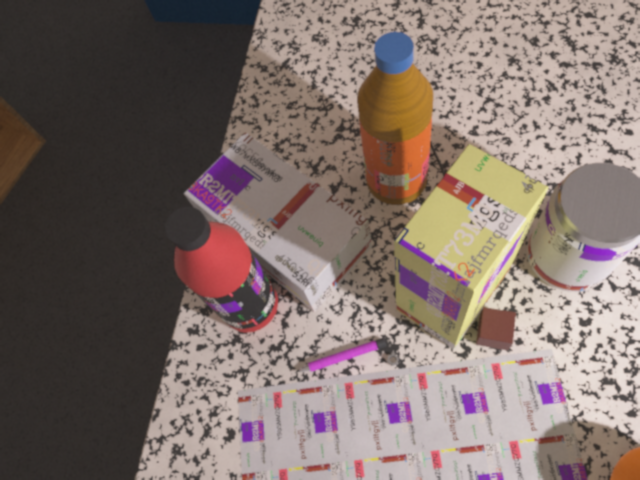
Who is nearer to the camera, the bottle at (221, 270) or the box at (283, 219)? Answer in a sentence.
=> The bottle is nearer the lens.
What is the true 3D distance from the bottle at (221, 270) to the box at (283, 219), in cm? Tell me briefly.
=> About 11.8 centimetres, straight-line.
Give the depth of the jar at (586, 227) relative to the camera. In cm, please. Tell me briefly.
=> Approximately 45.4 centimetres.
Measure the jar at (586, 227) to the surface at (488, 34), straight line. In cm, please. Tell me briefly.
=> Just about 33.0 centimetres.
Tell me the distance from the viewpoint to the surface at (461, 391). In cm, please. Tell me briefly.
=> Approximately 53.1 centimetres.
How far away does the surface at (618, 251) sit from the point where this was shot, in cm? Tell me briefly.
=> Close to 46.2 centimetres.
The surface at (228, 167) is how far from the camera, in cm? Answer in a sentence.
=> It's roughly 58.2 centimetres from the lens.
